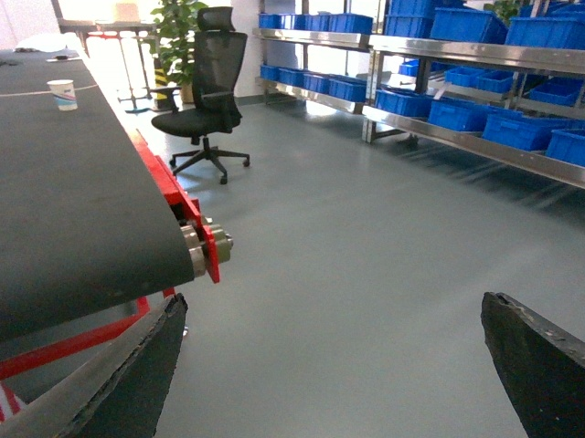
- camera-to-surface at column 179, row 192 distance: 67.9 centimetres.
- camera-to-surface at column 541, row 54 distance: 198.1 centimetres.
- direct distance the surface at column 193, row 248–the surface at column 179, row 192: 16.6 centimetres.
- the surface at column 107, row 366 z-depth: 7.2 centimetres.
